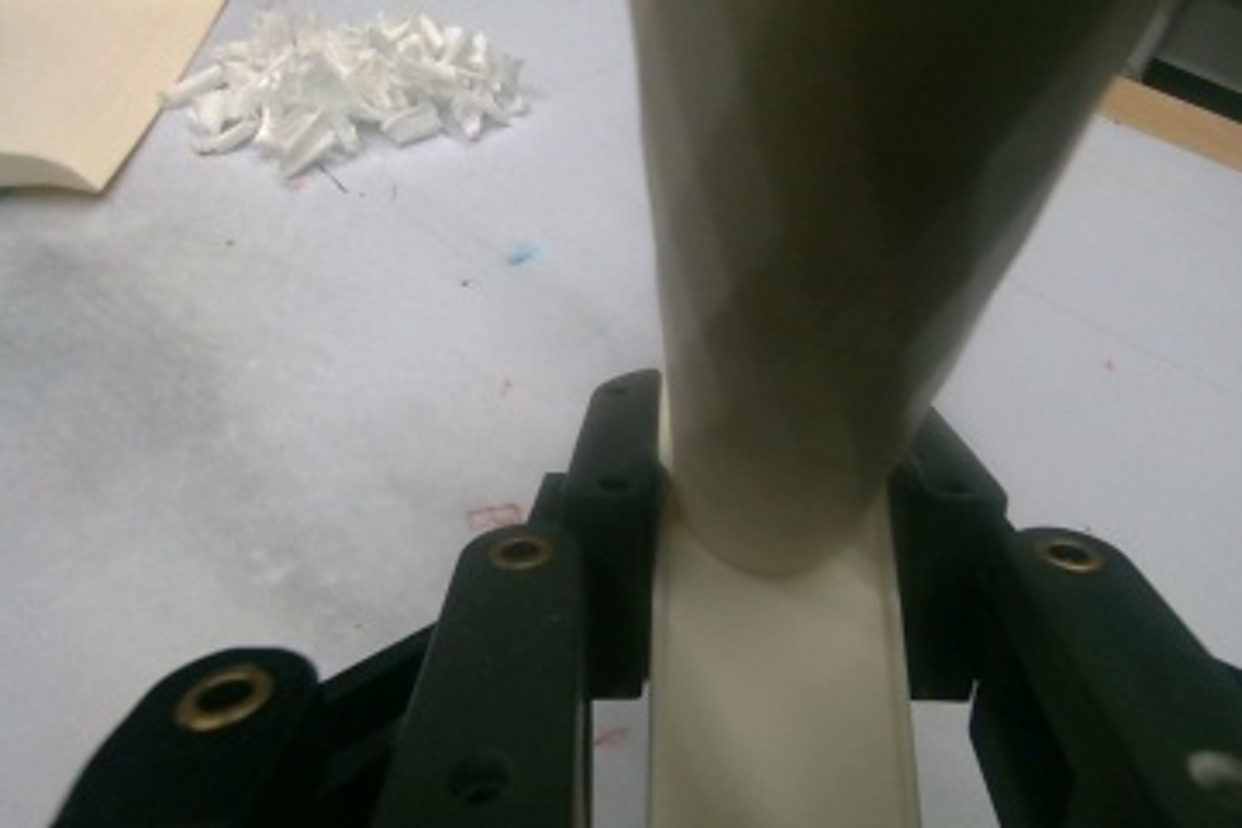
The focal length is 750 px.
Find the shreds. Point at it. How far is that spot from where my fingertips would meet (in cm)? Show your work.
Where the fingertips would meet: pixel (751, 457), depth ≈ 11.2 cm
Shreds: pixel (353, 77), depth ≈ 29.3 cm
Forward = object depth − fingertip depth = 29.3 − 11.2 = 18.1 cm
Right of the fingertips ≈ -14.2 cm
Down from the fingertips ≈ -13.9 cm
Total distance = √(forward² + right² + down²) = √(18.1² + (-14.2)² + (-13.9)²) = 26.9 cm
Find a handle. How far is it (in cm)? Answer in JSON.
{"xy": [826, 260], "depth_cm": 5.4}
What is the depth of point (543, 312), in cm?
25.2
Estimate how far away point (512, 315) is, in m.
0.25
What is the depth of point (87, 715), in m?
0.16
